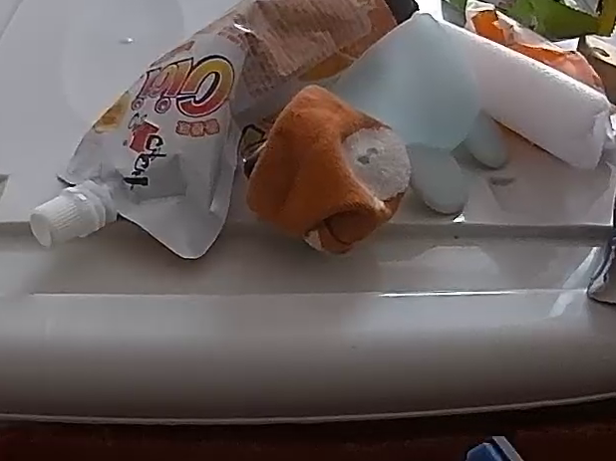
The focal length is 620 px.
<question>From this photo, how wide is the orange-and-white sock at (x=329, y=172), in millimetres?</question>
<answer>51 millimetres</answer>
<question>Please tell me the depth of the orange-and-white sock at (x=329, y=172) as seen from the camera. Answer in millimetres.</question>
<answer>197 millimetres</answer>
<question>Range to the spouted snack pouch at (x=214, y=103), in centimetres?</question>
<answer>21.6 centimetres</answer>
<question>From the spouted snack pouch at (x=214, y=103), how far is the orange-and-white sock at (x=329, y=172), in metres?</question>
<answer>0.051 metres</answer>
